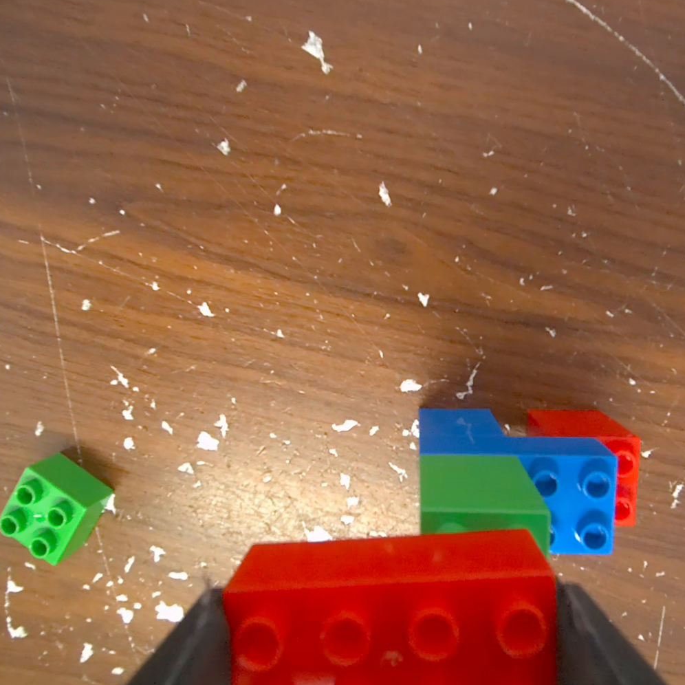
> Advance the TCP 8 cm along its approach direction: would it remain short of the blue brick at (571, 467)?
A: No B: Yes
A
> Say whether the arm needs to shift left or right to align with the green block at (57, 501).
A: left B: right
A
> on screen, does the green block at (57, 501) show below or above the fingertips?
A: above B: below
A
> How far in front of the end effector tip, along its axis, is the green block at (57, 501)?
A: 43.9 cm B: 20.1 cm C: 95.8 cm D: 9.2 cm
D
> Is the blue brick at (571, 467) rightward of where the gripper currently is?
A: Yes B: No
A
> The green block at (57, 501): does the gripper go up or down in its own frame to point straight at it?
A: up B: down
B
